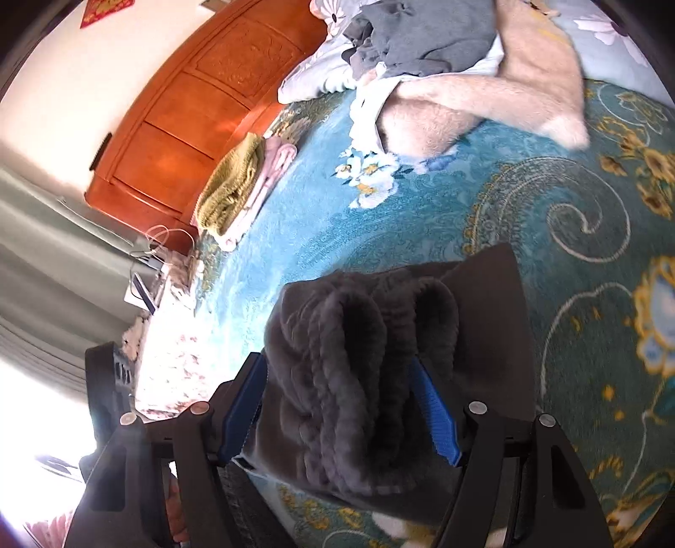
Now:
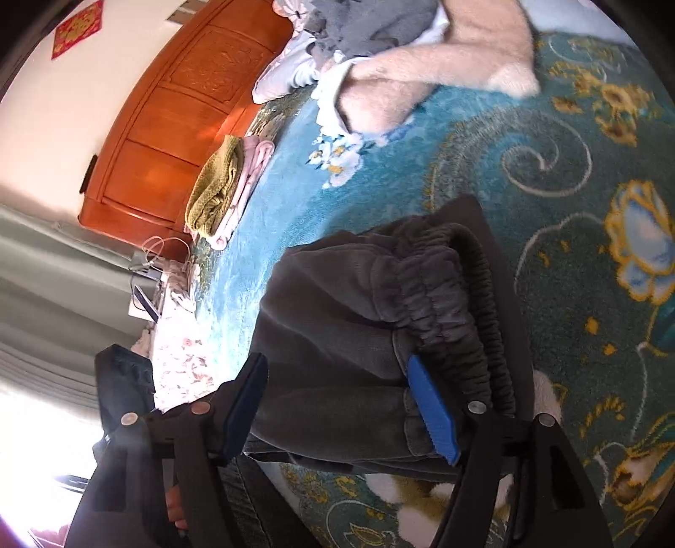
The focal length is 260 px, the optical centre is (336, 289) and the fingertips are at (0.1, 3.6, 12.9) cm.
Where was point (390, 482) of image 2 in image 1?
[398, 518]
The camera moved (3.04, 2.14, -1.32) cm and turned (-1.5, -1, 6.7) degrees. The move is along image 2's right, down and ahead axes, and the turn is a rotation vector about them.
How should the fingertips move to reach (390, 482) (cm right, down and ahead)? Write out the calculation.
In image 1: (398, 518)
Lens distortion: too large to triangulate
Estimated depth ≈ 16.0 cm
Right of the camera ≈ 4.3 cm
Down from the camera ≈ 15.3 cm
Offset = (right, down, depth) - fingertips = (4.3, 15.3, 16.0) - (0.1, 3.6, 12.9) = (4.2, 11.7, 3.1) cm
Would the fingertips close on that exact spot? no
